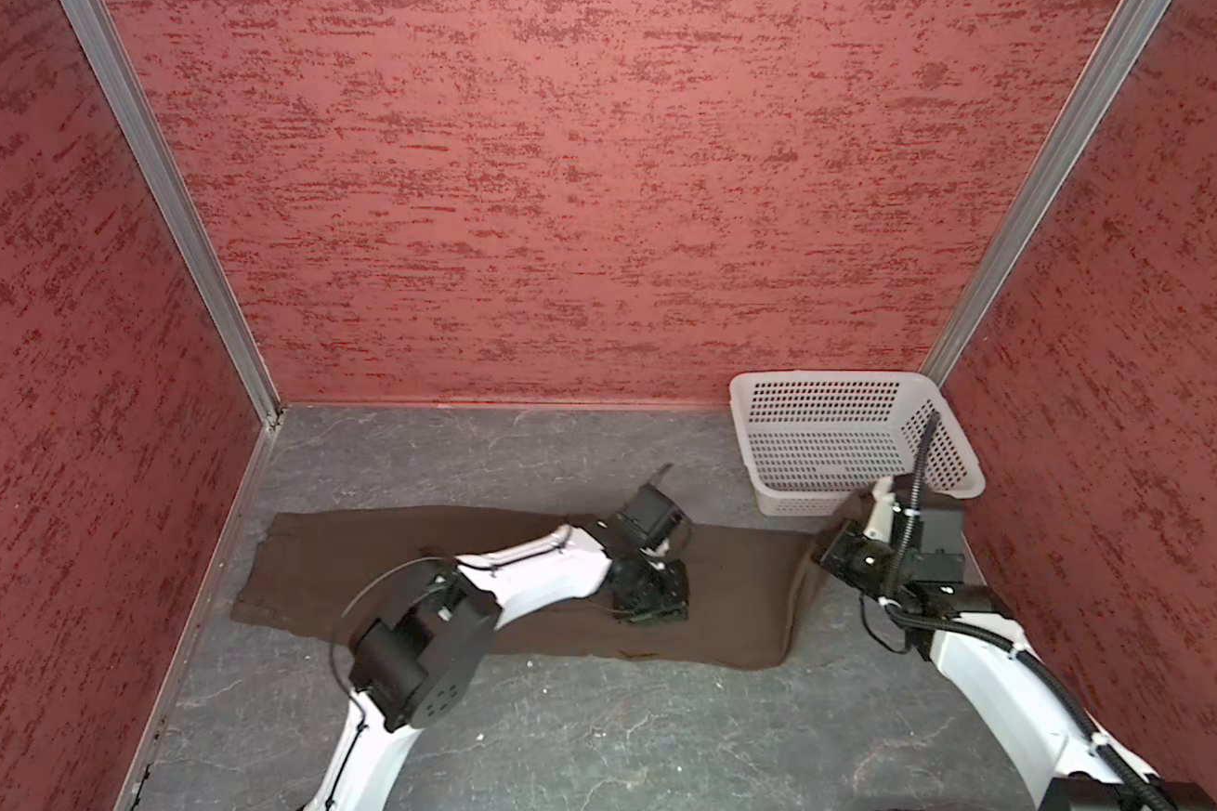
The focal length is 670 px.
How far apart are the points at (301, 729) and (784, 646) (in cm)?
64.7
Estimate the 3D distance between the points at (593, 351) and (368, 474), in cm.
43.7
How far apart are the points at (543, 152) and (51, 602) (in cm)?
79.9
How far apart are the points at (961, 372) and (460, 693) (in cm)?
103.0
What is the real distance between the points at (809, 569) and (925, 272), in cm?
53.9
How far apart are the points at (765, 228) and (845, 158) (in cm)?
13.4
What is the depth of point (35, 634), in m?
0.723
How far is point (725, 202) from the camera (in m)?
0.953
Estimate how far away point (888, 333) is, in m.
1.145
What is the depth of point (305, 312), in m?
1.122
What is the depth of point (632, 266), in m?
1.030
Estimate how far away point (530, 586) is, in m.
0.613
